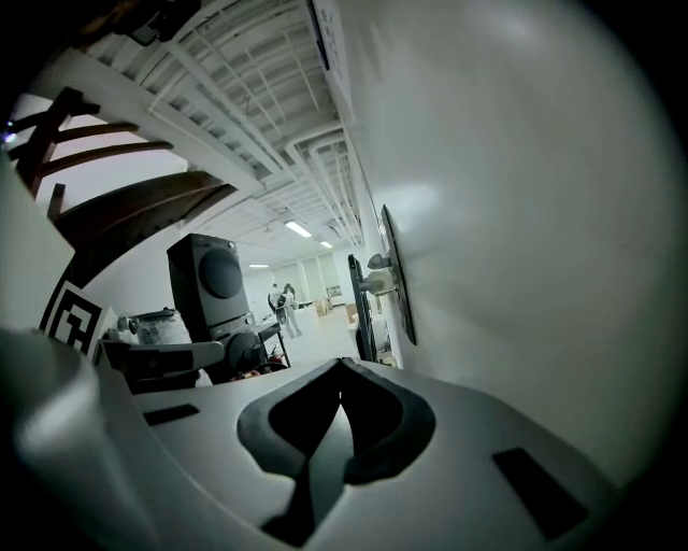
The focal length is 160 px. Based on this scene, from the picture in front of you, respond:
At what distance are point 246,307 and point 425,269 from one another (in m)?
1.797

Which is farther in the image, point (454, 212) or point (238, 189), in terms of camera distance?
point (238, 189)

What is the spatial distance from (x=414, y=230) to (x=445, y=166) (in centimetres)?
11.9

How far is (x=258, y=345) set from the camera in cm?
160.1

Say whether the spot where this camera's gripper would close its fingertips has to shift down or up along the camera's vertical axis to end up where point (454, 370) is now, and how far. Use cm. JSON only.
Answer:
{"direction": "down", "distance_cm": 6.2}

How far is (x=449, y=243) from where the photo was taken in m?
0.132

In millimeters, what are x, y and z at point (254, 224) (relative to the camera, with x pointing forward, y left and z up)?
(3037, 1797, 1109)

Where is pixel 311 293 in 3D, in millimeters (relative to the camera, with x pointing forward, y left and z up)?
(6391, 1206, -600)

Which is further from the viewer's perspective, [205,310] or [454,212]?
[205,310]

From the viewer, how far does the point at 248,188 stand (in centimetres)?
169.2

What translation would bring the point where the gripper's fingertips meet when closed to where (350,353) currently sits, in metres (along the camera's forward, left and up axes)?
(2.495, -0.166, -1.216)

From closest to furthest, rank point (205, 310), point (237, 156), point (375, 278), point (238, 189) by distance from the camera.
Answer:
point (375, 278), point (205, 310), point (237, 156), point (238, 189)

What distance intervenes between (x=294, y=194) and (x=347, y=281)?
4.249 m

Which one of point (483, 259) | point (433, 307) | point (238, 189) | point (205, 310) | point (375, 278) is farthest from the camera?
point (238, 189)

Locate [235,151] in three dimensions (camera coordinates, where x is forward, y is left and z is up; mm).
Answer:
(1283, 1115, 1343)

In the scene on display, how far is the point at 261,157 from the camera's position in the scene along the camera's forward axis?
1259mm

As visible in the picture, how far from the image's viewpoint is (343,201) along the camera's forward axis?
267.5 centimetres

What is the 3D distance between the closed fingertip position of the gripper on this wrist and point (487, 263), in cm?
12.4

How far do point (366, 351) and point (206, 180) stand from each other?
6.476 feet

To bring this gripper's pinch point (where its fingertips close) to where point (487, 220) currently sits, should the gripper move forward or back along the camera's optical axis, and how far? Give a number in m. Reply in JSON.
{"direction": "back", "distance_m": 0.028}

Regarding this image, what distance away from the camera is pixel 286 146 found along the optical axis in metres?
1.143

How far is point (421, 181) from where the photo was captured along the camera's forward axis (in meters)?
0.147

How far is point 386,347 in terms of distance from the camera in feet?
8.000

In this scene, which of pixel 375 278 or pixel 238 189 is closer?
pixel 375 278

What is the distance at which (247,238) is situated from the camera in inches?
138.68

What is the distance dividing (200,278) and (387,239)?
1484mm

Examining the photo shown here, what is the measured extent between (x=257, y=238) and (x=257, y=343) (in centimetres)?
299.8
